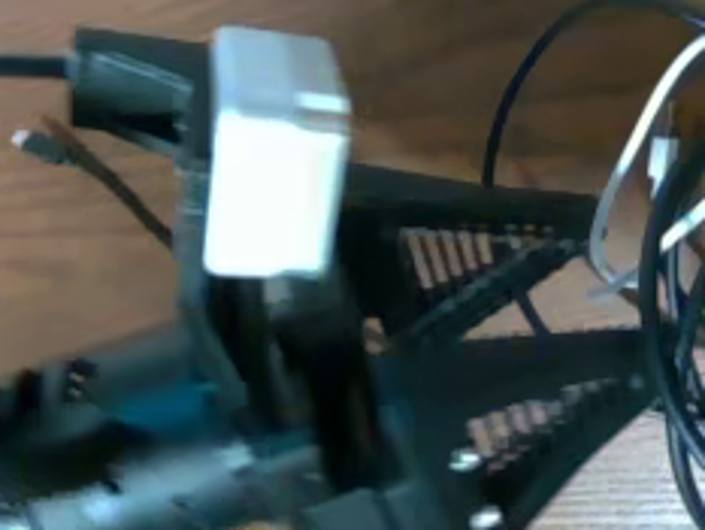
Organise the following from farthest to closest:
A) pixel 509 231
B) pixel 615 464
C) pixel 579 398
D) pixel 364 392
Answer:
pixel 615 464
pixel 509 231
pixel 579 398
pixel 364 392

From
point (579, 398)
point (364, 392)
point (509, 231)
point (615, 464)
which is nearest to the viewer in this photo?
point (364, 392)

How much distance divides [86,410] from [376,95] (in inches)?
7.73

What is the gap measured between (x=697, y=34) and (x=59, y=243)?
33.3 centimetres

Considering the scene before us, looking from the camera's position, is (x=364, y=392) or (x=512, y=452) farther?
(x=512, y=452)

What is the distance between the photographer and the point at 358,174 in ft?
0.935

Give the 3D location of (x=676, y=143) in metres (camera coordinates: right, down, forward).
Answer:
(0.111, -0.042, 0.323)

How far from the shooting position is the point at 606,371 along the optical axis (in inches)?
9.05

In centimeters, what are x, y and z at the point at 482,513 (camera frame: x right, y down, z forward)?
(3.1, 5.9, 23.1)

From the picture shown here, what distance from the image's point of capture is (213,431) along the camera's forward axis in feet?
0.795

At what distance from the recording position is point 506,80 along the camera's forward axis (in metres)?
0.364

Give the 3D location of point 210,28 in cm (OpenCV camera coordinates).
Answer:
(-5.9, -10.3, 44.8)

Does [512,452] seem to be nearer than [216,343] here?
No

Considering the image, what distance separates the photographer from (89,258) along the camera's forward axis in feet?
1.667

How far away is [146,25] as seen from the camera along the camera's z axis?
47.1 centimetres

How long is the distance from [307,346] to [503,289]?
90mm

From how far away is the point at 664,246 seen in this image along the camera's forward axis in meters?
0.315

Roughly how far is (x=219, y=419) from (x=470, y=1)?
0.201 meters

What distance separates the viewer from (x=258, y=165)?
0.192 metres

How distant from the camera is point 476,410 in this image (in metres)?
0.216

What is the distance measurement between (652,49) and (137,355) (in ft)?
0.647

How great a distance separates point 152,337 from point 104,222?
25.3 cm

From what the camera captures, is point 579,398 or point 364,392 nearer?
point 364,392
